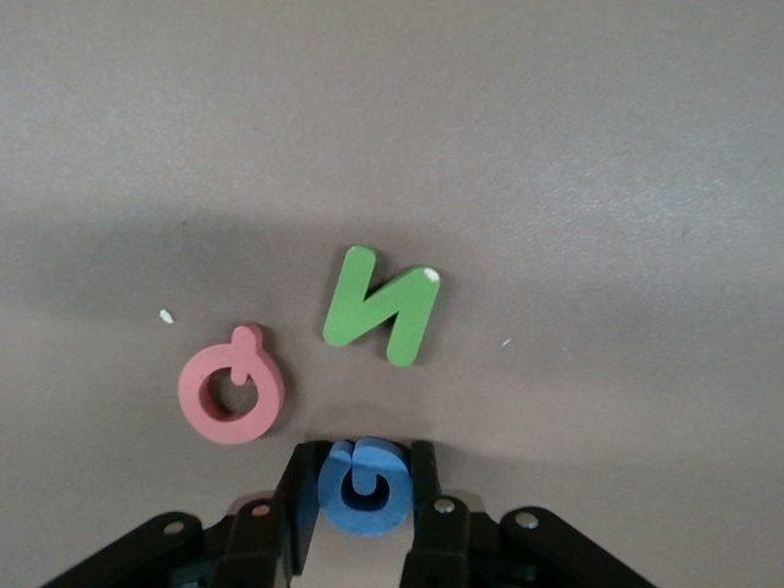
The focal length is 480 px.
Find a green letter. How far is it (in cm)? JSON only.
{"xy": [407, 299], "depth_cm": 14.2}
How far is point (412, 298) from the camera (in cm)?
14.2
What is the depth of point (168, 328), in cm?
15.4
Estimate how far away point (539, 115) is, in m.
0.142
